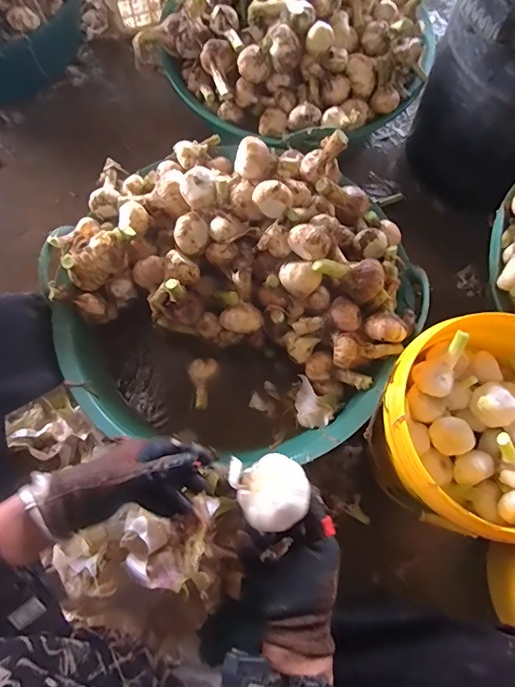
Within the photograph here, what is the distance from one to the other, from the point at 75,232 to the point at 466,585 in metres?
0.78

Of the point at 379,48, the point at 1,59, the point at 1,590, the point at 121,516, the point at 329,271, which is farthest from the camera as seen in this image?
the point at 1,59

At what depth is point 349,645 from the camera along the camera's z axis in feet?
1.44

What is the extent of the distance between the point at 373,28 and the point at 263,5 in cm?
19.7

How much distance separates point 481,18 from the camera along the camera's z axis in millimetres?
614

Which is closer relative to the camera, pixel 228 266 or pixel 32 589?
pixel 32 589

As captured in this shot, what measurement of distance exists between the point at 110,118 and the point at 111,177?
42.1 centimetres

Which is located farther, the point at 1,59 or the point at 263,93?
the point at 1,59

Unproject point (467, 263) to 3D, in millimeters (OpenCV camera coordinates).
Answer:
(421, -160, 868)

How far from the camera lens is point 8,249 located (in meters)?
0.91

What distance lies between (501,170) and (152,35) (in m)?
0.71

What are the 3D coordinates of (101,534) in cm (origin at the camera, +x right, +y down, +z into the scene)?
(-19.1, 23.4, 53.9)

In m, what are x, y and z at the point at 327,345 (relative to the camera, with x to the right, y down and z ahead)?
(0.105, 0.004, 0.655)

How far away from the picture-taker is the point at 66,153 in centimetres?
99.6

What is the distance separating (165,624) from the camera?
604 mm

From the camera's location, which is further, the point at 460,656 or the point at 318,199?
the point at 318,199

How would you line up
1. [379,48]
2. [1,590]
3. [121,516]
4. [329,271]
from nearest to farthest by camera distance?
[1,590], [121,516], [329,271], [379,48]

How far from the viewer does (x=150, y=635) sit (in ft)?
1.97

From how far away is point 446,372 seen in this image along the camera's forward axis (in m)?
0.55

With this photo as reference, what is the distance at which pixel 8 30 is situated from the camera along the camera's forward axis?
86.1cm

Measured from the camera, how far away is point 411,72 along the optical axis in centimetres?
84.4

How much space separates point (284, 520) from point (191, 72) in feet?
2.61

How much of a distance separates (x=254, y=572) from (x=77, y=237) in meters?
0.53
